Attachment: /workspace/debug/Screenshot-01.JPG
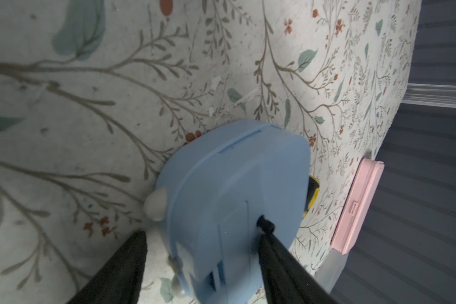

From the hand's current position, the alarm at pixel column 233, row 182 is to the right.
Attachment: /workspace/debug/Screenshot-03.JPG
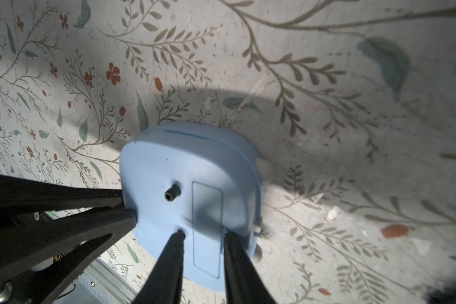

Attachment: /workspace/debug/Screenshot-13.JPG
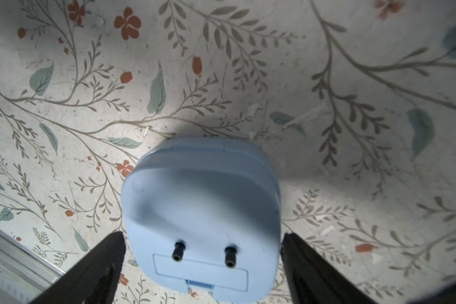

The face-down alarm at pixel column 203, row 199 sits 2.2 cm from the gripper's fingertips.
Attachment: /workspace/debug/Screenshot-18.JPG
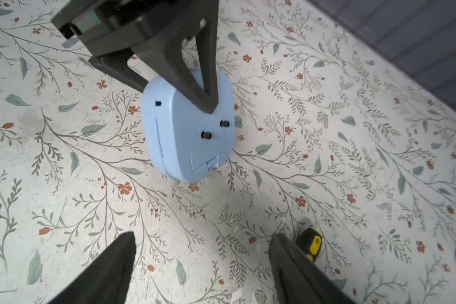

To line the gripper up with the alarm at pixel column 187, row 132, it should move 1.4 cm to the left and 3.0 cm up.
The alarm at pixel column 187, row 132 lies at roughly 13.9 cm from the camera.
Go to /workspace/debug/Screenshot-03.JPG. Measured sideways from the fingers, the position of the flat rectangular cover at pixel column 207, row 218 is 0.1 cm to the right.
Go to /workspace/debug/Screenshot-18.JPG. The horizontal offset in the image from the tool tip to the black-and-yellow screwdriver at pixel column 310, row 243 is 13.8 cm to the right.
